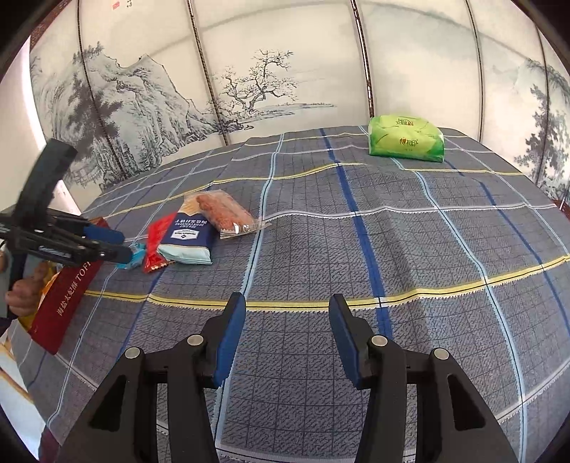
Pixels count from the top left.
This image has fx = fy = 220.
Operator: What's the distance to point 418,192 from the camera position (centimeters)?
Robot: It's roughly 23.1 centimeters from the lens.
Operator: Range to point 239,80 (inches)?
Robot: 21.4 inches, roughly.
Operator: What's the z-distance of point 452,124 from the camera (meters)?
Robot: 0.532 meters from the camera.
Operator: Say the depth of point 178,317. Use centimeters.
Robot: I'd say 16.4 centimeters.
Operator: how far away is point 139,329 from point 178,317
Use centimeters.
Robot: Looks like 4.7 centimeters.
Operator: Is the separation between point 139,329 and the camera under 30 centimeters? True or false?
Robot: True.
